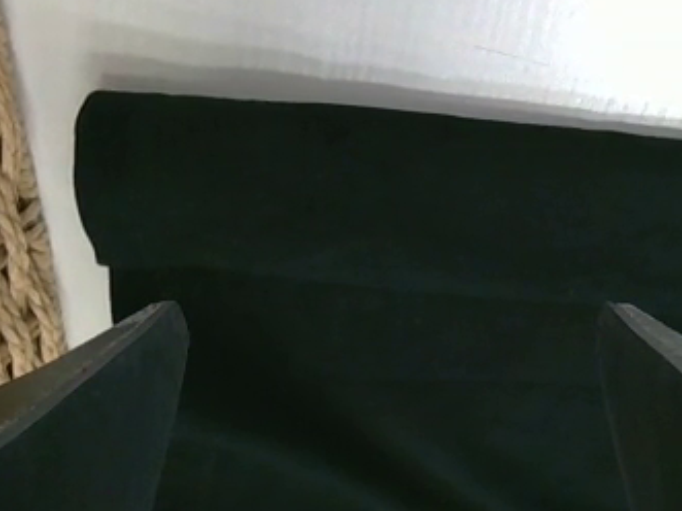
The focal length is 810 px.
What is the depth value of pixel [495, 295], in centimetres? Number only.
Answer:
25.1
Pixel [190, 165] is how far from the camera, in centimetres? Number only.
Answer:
23.9
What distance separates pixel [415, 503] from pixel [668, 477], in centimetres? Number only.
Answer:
19.5
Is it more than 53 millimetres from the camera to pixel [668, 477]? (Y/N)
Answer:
Y
